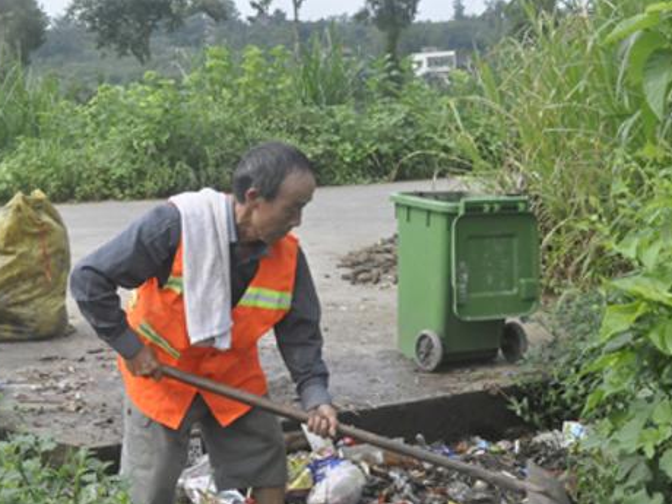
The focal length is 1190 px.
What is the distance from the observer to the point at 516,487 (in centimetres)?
343

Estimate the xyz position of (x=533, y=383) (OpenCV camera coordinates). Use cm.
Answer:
(82, 55, 498)

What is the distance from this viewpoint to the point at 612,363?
3.11 m

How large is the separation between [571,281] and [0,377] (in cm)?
292

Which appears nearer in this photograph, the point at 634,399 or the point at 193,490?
the point at 634,399

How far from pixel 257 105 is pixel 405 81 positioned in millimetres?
2931

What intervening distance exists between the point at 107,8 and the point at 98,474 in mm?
25065

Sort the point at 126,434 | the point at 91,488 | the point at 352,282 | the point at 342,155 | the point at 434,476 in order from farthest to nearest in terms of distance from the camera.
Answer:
the point at 342,155 > the point at 352,282 > the point at 434,476 > the point at 126,434 > the point at 91,488

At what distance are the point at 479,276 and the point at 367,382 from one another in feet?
2.20

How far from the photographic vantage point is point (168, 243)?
3.39 meters

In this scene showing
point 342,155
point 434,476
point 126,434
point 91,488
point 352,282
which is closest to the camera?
point 91,488

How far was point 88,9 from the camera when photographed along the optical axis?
2800cm

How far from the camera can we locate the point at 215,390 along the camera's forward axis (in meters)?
3.44

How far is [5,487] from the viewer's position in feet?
9.91

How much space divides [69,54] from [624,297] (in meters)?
31.1

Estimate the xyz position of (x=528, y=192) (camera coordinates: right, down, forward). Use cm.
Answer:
(108, -34, 671)

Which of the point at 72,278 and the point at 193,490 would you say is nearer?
the point at 72,278

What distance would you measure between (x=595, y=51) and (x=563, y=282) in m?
1.24

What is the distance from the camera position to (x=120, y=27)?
27.5m

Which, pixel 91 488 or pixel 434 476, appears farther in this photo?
pixel 434 476

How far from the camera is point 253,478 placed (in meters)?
3.68

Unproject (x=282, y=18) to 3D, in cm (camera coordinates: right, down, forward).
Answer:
(-109, -476, 2431)

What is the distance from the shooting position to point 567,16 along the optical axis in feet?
22.5
